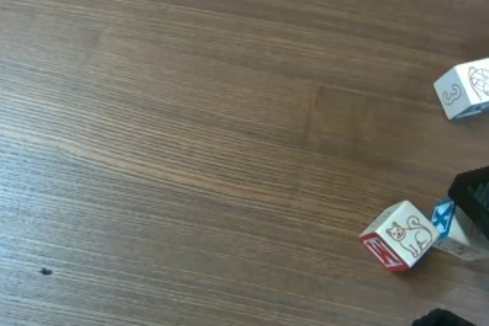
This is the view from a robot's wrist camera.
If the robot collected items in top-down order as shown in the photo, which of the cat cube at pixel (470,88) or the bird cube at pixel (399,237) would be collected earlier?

the cat cube

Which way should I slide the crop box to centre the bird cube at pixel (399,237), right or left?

right

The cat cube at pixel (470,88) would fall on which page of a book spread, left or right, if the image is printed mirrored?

left

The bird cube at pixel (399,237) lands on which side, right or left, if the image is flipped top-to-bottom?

right

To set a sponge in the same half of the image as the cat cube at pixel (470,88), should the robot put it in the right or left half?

right

